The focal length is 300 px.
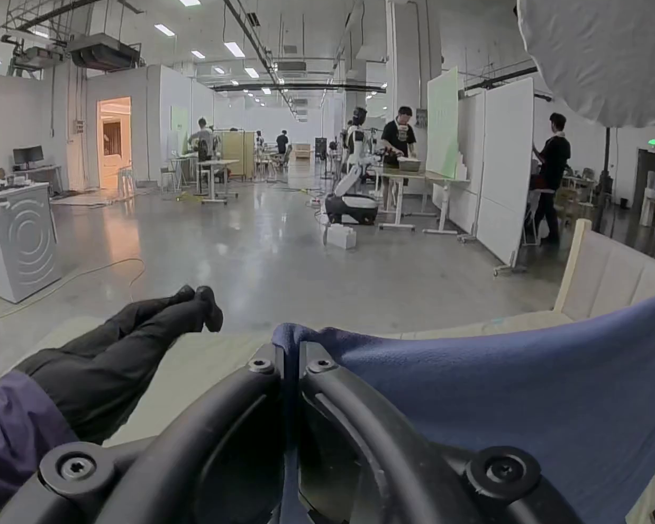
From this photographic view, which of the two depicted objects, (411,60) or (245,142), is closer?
(411,60)

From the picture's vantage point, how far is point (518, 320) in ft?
3.420

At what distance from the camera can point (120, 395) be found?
58.2 cm

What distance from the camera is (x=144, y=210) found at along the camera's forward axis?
440.2cm

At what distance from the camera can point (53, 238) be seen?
1758 millimetres

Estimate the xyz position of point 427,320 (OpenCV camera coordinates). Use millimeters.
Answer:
(667, 401, 1941)

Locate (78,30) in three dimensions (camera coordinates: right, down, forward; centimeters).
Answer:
(-523.1, -476.0, 348.5)

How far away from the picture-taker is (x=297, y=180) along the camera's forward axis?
656.7cm

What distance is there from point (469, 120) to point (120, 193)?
631.0 cm

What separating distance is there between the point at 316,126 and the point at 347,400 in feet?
24.502

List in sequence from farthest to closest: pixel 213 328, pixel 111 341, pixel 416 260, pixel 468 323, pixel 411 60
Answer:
pixel 411 60, pixel 416 260, pixel 468 323, pixel 213 328, pixel 111 341

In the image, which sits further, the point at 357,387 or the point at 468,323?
the point at 468,323

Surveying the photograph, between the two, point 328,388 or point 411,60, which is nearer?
point 328,388

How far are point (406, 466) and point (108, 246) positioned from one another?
370.7cm

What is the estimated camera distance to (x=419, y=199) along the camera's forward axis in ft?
17.108

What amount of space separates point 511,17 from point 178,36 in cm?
835.7

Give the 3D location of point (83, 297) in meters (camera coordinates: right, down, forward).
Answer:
(-1.824, 0.353, 1.786)

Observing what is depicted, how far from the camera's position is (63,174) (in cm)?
475.9

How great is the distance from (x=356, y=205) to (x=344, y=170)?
55.4 cm

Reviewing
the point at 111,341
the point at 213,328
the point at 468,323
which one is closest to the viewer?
the point at 111,341

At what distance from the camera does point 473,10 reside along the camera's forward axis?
4.849 meters

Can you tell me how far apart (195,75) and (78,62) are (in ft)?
9.627

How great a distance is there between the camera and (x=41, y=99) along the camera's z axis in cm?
392.3
